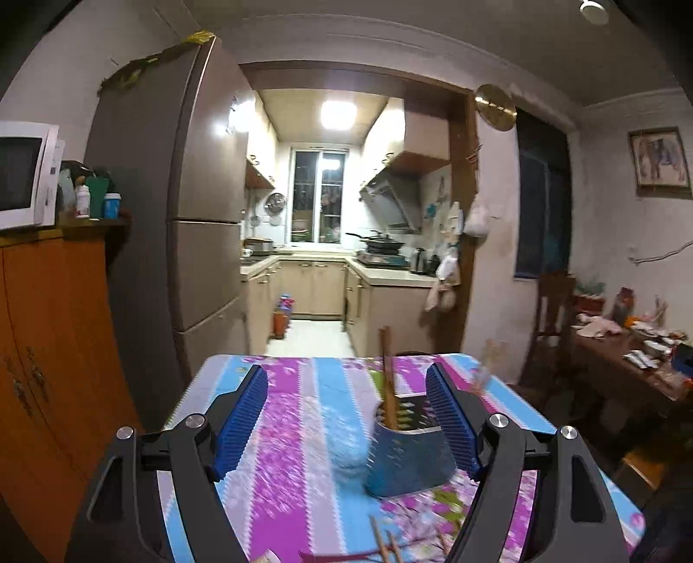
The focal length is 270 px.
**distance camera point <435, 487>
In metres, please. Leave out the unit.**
0.31

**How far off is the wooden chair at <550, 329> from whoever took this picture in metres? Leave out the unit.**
1.61

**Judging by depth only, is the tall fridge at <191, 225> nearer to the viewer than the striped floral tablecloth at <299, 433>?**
No

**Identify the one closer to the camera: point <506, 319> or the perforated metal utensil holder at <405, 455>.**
perforated metal utensil holder at <405, 455>

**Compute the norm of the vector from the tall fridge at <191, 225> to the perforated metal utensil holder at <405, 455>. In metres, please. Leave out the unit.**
0.85

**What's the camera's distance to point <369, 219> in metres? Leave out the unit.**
3.53

